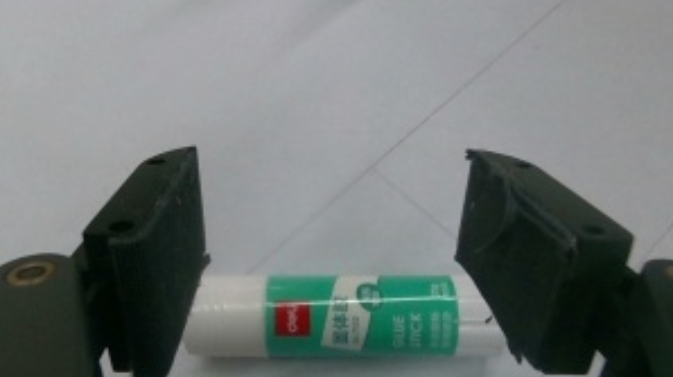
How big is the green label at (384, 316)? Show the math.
Real size ≈ 5.6 cm
Endpoints: (267, 316), (459, 316)
Apparent size = 459 − 267 = 192 px
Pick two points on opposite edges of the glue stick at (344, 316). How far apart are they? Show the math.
Real size ≈ 2.4 cm
Endpoints: (344, 276), (344, 355)
Apparent size = 355 − 276 = 79 px
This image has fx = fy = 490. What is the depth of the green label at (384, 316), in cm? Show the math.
Depth = focal length × real size ÷ apparent size = 490 × 5.6 ÷ 192 = 14.3 cm
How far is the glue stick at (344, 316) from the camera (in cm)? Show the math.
Depth = focal length × real size ÷ apparent size = 490 × 2.4 ÷ 79 = 14.9 cm
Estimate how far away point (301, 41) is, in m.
0.223
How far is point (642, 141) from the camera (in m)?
0.187
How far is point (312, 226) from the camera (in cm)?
18.3
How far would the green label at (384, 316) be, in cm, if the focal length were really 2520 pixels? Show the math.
Depth = focal length × real size ÷ apparent size = 2520 × 5.6 ÷ 192 = 73.5 cm
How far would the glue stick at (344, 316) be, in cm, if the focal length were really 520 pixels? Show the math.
Depth = focal length × real size ÷ apparent size = 520 × 2.4 ÷ 79 = 15.8 cm
